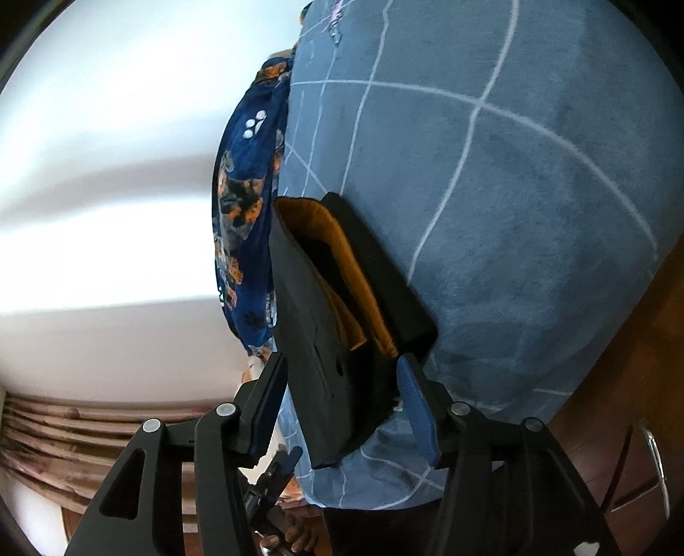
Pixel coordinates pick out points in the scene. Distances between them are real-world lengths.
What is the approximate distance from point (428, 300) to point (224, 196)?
51.0 cm

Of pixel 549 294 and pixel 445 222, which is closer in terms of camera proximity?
pixel 549 294

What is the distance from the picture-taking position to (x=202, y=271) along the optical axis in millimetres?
742

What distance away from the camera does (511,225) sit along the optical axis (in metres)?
0.081

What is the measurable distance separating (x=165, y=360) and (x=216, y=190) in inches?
31.11

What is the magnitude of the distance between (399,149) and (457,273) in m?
0.085

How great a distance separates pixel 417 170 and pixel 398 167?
0.062 feet

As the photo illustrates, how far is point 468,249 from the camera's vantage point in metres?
0.103

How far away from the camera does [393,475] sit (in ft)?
0.559

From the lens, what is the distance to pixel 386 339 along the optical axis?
12.9cm

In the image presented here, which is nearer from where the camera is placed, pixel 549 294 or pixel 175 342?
pixel 549 294

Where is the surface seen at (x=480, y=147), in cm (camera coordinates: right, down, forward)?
(5.8, -6.0, 8.7)

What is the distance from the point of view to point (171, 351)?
0.899 meters

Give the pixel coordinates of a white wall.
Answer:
(107, 170)

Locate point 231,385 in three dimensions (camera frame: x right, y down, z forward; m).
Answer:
(-0.538, 0.467, 1.154)

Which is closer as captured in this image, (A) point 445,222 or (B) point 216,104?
(A) point 445,222

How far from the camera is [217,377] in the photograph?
3.578ft

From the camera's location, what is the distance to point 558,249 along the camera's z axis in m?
0.064
